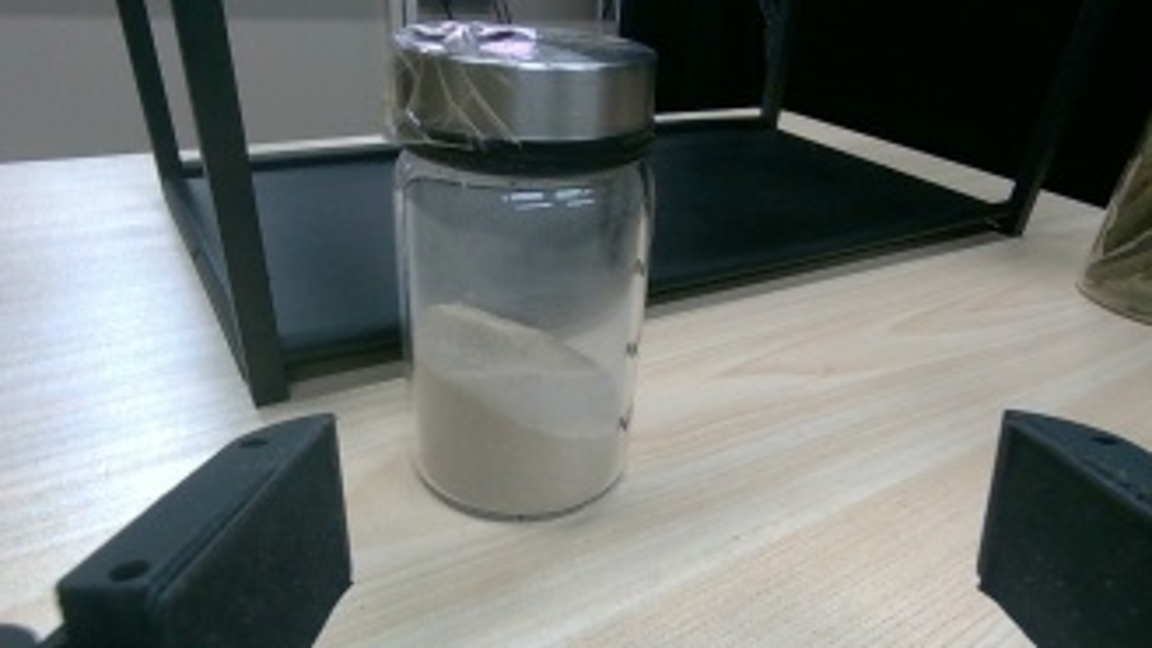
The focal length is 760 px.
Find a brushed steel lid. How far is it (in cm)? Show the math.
Location: (495, 85)
Endpoints: (393, 85), (653, 85)
Size in the image = 653 - 393 = 260 px
Real size ≈ 5.0 cm
Depth = focal length · real size / size in the image = 760 · 5.0 / 260 = 14.6 cm
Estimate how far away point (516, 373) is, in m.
0.168
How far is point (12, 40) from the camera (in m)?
1.234
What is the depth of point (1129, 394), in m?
0.271
